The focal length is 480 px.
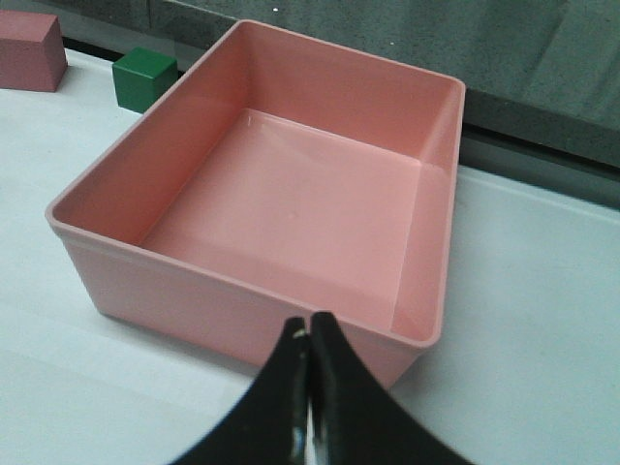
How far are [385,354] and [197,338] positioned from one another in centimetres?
13.4

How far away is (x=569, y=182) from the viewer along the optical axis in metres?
0.537

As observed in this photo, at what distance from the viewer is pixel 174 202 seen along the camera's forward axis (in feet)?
1.421

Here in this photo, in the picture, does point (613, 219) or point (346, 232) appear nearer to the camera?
point (346, 232)

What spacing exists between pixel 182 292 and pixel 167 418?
86 mm

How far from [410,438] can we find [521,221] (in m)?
0.483

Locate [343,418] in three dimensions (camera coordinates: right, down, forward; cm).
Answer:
(0.5, 2.9, 7.2)

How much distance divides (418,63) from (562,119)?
0.153m

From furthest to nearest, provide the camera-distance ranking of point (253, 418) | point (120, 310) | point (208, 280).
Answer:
point (120, 310), point (208, 280), point (253, 418)

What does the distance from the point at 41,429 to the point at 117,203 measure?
0.497ft

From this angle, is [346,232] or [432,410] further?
[346,232]

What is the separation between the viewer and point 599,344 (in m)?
0.405

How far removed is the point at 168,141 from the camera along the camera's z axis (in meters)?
0.398

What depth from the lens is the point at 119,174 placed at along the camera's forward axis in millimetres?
340

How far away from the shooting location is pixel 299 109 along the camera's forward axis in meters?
0.542

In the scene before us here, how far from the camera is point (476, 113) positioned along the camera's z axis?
50.0cm

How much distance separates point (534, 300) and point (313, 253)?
7.91 inches

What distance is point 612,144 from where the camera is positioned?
48.2 cm

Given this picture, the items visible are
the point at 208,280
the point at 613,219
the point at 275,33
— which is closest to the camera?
the point at 208,280

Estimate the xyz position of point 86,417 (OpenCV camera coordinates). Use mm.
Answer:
(-137, 122, 300)

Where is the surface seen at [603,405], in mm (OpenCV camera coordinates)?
(225, 140, 365)

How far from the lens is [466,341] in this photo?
38.6 centimetres

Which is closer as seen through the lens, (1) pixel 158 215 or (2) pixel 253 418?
(2) pixel 253 418
